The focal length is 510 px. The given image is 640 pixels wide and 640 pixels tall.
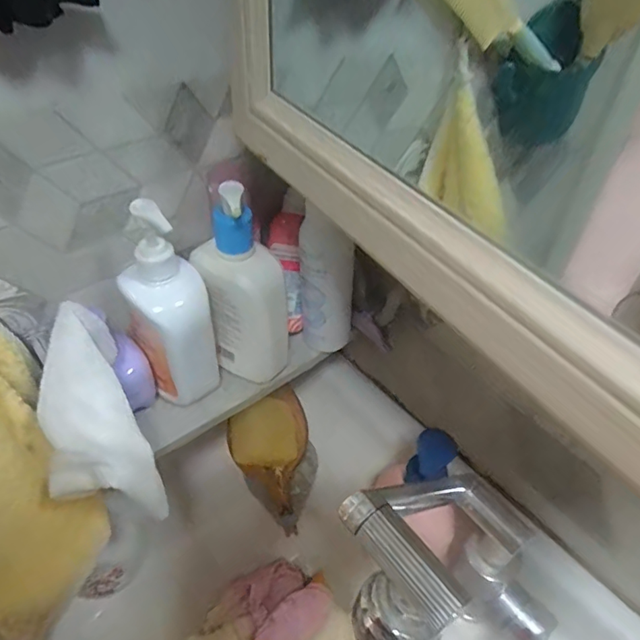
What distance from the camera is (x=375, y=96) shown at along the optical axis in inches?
18.72

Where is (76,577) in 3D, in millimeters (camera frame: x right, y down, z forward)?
(-174, 184, 368)

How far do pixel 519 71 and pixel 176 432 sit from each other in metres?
0.479

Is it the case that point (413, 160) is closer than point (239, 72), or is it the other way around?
point (239, 72)

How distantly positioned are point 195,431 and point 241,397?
52 mm

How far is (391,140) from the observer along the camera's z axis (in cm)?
51.5

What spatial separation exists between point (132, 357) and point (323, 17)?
0.314m

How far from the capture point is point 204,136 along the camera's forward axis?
42.1cm

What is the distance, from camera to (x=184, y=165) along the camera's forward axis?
42.7 centimetres

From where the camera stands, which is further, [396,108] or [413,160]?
[413,160]

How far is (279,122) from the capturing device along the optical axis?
32.8 centimetres

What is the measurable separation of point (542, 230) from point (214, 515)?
0.581 metres

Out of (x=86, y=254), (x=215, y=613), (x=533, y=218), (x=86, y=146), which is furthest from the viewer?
(x=533, y=218)

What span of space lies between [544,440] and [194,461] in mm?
364

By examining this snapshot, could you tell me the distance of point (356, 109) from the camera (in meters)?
0.476

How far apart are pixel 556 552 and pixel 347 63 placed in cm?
47.9

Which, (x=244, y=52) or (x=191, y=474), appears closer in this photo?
(x=244, y=52)

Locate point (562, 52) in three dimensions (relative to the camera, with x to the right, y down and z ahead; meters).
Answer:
(0.242, -0.266, 0.512)

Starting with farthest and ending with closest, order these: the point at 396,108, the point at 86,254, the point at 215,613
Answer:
the point at 215,613 > the point at 396,108 > the point at 86,254

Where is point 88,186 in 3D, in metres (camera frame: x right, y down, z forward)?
(-0.175, -0.101, 0.390)

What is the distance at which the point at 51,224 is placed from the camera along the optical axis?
0.392m

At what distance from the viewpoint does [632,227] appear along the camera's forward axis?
35.49 inches

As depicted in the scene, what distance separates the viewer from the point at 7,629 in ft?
1.184
